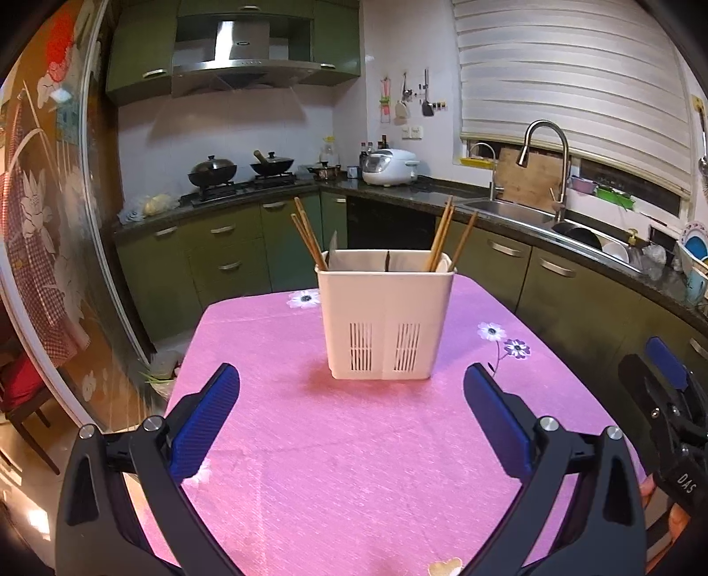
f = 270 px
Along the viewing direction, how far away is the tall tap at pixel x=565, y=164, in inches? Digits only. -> 30.7
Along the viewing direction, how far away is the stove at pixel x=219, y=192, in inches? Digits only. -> 56.5
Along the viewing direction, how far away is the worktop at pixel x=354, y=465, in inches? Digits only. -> 9.4
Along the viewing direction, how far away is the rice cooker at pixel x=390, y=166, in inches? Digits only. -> 52.7
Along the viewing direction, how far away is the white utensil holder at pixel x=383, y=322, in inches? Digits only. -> 11.5
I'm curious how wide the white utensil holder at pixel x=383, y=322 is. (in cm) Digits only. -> 13.4
